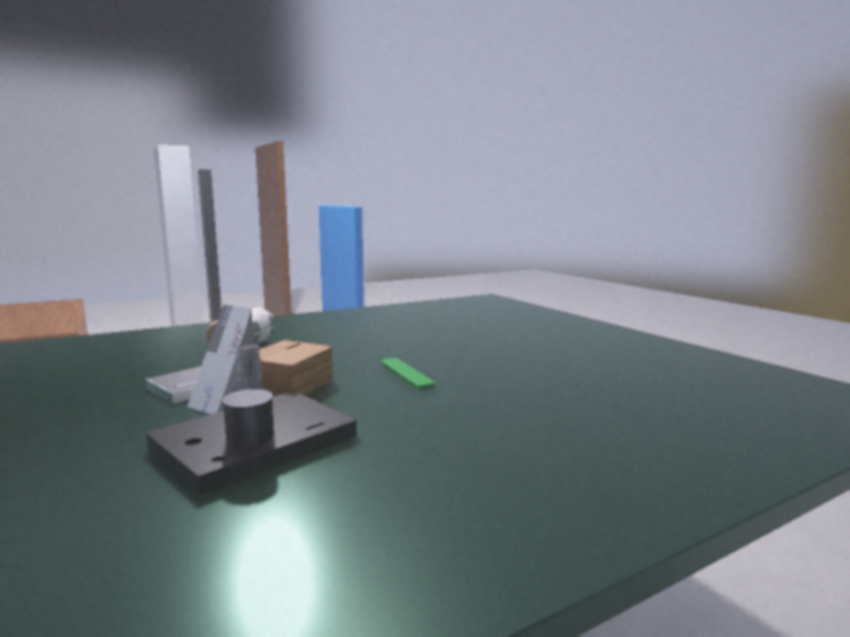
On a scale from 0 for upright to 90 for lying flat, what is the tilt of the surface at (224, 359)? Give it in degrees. 28
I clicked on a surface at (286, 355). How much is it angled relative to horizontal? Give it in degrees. 0
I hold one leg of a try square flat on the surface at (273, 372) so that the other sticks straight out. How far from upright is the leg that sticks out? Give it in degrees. 89
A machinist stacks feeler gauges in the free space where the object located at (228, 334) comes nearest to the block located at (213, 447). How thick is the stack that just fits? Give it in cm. 4.0
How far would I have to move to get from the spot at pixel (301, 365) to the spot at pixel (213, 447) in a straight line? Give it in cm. 21.0
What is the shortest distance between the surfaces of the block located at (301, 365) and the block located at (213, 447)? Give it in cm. 1.5
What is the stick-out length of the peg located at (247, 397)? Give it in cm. 4.5
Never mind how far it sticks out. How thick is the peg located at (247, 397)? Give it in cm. 5.1
